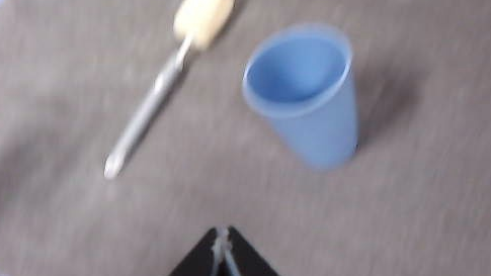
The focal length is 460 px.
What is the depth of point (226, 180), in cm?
44.6
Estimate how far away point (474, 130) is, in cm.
37.2
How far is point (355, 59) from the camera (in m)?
0.460
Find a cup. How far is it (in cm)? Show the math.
Location: (299, 81)
Edges: (293, 28), (304, 161)
Apparent size = √((304 − 293)² + (161 − 28)²) = 133 px
Real size ≈ 11.5 cm
Depth = focal length × real size / apparent size = 460 × 11.5 / 133 = 39.8 cm
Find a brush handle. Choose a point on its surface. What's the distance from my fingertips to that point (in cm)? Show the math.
Where the fingertips would meet: pixel (222, 239), depth ≈ 13.4 cm
Brush handle: pixel (166, 79), depth ≈ 54.9 cm
Ahead = object depth − fingertip depth = 54.9 − 13.4 = 41.5 cm
Right of the fingertips ≈ -6.7 cm
Down from the fingertips ≈ -11.3 cm
Distance = √(ahead² + right² + down²) = √(41.5² + (-6.7)² + (-11.3)²) = 43.5 cm
